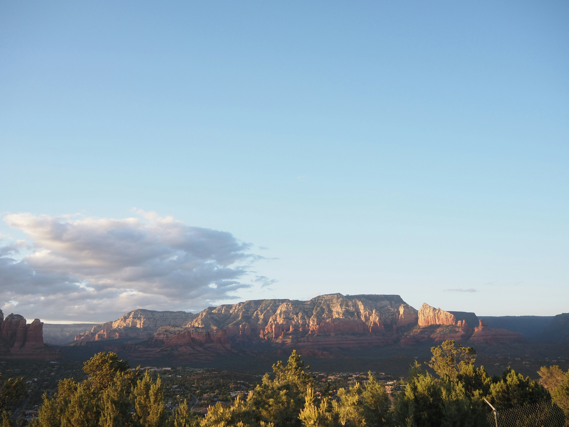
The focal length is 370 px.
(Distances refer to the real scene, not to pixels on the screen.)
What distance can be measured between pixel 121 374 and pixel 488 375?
35143 mm

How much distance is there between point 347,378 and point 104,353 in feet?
168

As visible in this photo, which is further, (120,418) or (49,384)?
(49,384)

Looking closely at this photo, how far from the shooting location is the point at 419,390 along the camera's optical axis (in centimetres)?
2165

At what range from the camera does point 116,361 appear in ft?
134

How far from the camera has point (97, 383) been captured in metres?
38.6

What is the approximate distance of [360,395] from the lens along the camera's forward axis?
2530 centimetres

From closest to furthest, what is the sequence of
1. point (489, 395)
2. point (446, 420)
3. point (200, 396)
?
point (446, 420)
point (489, 395)
point (200, 396)

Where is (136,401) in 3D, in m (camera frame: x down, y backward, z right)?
(11.53, -22.30, -9.05)

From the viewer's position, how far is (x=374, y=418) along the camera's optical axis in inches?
860

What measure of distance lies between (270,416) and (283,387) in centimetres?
1027

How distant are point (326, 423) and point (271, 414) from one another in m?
11.1

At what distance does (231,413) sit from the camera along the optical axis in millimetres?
18479

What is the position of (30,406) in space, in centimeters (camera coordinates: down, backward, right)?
(2618, -4897, -3446)

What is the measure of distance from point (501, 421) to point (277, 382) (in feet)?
74.7

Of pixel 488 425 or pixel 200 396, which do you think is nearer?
pixel 488 425

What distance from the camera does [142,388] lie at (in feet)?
73.9

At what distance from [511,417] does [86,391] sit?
31.7 meters

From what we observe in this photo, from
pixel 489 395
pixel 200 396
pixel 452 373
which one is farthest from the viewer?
pixel 200 396

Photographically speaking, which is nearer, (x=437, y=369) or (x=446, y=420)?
(x=446, y=420)

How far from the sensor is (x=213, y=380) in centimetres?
6992

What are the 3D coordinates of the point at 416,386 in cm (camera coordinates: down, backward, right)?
(1043, -2235, 792)

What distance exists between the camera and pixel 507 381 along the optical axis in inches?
1040
